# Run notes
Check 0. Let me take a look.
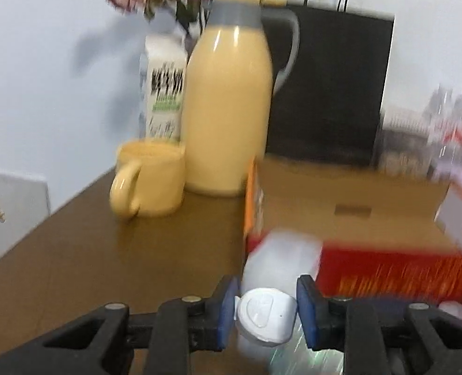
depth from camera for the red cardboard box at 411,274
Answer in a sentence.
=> The picture puts the red cardboard box at 411,274 at a depth of 29 cm.
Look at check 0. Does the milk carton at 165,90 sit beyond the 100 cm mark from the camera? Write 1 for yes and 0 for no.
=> 0
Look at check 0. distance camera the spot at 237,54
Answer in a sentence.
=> Measured from the camera, the spot at 237,54 is 48 cm away.
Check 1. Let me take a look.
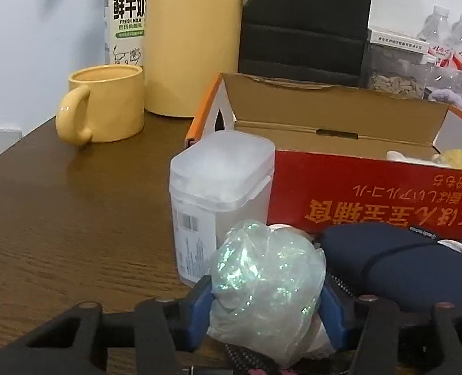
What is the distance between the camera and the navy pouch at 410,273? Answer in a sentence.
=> The estimated depth of the navy pouch at 410,273 from the camera is 15 cm.
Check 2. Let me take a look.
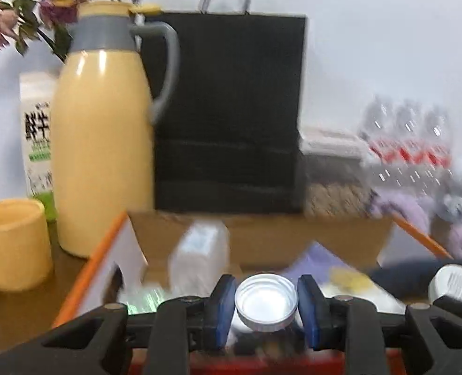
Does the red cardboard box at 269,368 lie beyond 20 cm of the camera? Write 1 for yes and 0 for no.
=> 0
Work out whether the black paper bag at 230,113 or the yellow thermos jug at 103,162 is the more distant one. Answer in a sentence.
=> Of the black paper bag at 230,113 and the yellow thermos jug at 103,162, the camera is farther from the black paper bag.
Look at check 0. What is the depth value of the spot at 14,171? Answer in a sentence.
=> The spot at 14,171 lies at roughly 93 cm from the camera.
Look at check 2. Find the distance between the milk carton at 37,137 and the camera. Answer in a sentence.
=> The camera depth at the milk carton at 37,137 is 46 cm.
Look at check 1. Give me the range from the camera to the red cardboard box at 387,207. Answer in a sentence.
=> From where the picture was taken, the red cardboard box at 387,207 is about 24 cm away.
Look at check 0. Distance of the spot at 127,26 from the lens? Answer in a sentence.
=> The distance between the camera and the spot at 127,26 comes out to 73 cm.
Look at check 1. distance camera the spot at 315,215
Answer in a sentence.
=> The picture puts the spot at 315,215 at a depth of 25 cm.
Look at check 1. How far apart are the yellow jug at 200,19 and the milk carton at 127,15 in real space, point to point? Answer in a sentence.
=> From the yellow jug at 200,19 to the milk carton at 127,15 it is 16 cm.
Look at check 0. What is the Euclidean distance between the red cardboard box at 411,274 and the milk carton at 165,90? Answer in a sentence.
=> From the red cardboard box at 411,274 to the milk carton at 165,90 it is 48 cm.
